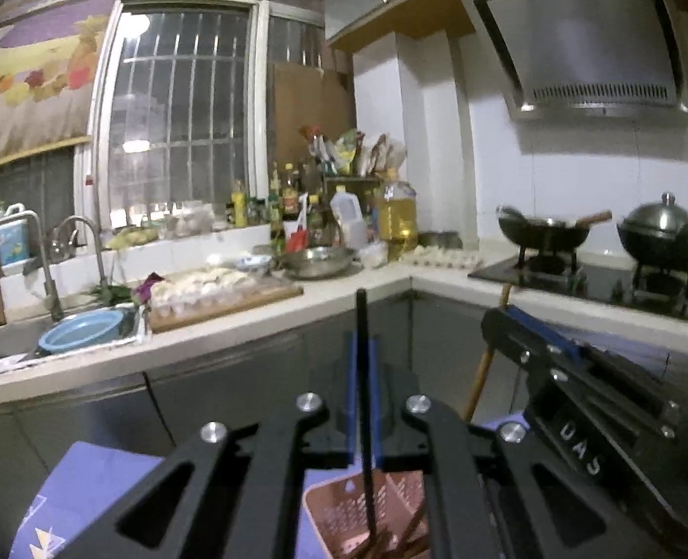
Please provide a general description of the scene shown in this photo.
The photo shows a kitchen with a pale countertop running beneath a barred window and along a white wall, with dark grey cabinets below. A sink, bottles, a board of food and a stove with cookware are arranged along the counter. In the foreground, a dark gripper extends over a perforated basket resting on a patterned surface.
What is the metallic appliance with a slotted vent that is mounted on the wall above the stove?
It is a range hood.
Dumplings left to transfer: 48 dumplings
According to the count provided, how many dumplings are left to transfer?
There are 48 dumplings left to transfer.
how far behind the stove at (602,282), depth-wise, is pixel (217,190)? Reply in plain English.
Just about 24.6 inches.
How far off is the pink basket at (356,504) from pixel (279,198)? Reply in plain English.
Around 45.9 inches.
